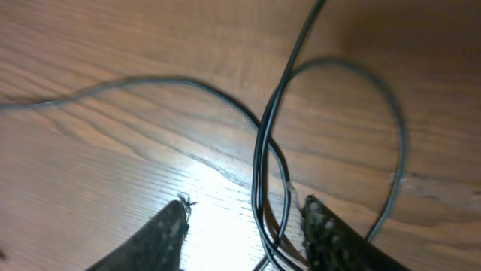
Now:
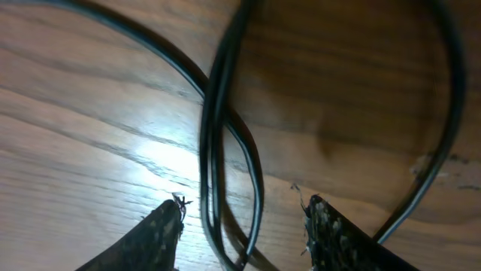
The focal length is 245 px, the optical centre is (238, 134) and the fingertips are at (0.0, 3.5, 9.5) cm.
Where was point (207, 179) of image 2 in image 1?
[256, 182]
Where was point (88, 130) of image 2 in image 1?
[191, 148]
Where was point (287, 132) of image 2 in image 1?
[306, 153]
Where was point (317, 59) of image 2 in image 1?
[321, 113]
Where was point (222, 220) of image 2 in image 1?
[263, 212]
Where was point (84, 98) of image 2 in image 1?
[192, 130]
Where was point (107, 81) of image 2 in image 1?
[206, 122]
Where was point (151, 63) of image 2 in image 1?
[231, 113]
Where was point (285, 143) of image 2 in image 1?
[305, 160]
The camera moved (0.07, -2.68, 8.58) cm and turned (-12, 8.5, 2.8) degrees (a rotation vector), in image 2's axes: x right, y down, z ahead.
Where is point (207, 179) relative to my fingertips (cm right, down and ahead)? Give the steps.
In image 1: (256, 182)
Lens distortion: small
With the camera's turn undone = (256, 182) rotated by (12, -8.5, -2.8) degrees = (221, 130)
Disparity in y = 130 − 179 = -49 px
Pixels from centre = 130 − 134 = -4 px
Depth = (focal length × move down − pixels from centre × move ahead) ÷ disparity = (245 × (-2.68) − (-4) × 8.58) ÷ (-49) = (-656.6 − (-34.32)) ÷ (-49) = -622.28 ÷ (-49) = 12.7 cm
Right of the camera = (x − centre x) × depth ÷ focal length = (207 − 238) × 12.7 ÷ 245 = -1.6 cm
Down from the camera = (y − centre y) × depth ÷ focal length = (179 − 134) × 12.7 ÷ 245 = 2.3 cm
Offset = (right, down, depth) − fingertips = (-1.6, 2.3, 12.7) − (0.0, 3.5, 9.5) = (-1.6, -1.2, 3.2) cm
Between the fingers? no
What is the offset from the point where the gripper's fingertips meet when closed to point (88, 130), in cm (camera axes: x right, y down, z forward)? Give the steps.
In image 1: (191, 148)
Lens distortion: small
With the camera's turn undone = (191, 148) rotated by (12, -8.5, -2.8) degrees = (151, 99)
Disparity in x = 151 − 88 = 63 px
Pixels from centre = 151 − 238 = -87 px
Depth = (focal length × move right − pixels from centre × move ahead) ÷ disparity = (245 × 0.07 − (-87) × 8.58) ÷ 63 = (17.15 − (-746.46)) ÷ 63 = 763.61 ÷ 63 = 12.1 cm
Right of the camera = (x − centre x) × depth ÷ focal length = (88 − 238) × 12.1 ÷ 245 = -7.4 cm
Down from the camera = (y − centre y) × depth ÷ focal length = (130 − 134) × 12.1 ÷ 245 = -0.2 cm
Offset = (right, down, depth) − fingertips = (-7.4, -0.2, 12.1) − (0.0, 3.5, 9.5) = (-7.4, -3.7, 2.6) cm
Between the fingers? no
